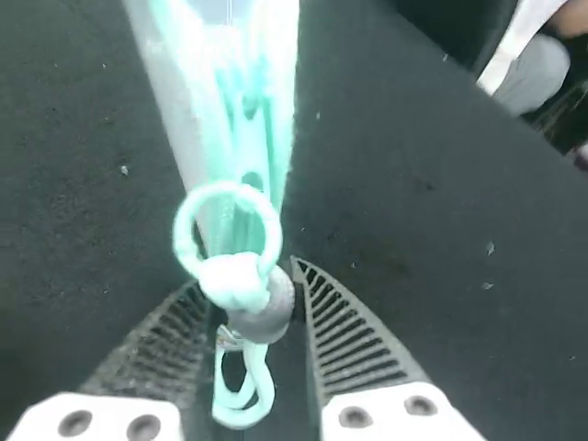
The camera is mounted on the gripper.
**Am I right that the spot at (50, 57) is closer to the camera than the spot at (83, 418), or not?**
No

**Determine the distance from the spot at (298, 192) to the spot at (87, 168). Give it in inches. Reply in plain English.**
That's roughly 5.8in.

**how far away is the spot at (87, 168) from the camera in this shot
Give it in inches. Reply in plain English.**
That's 11.1in.

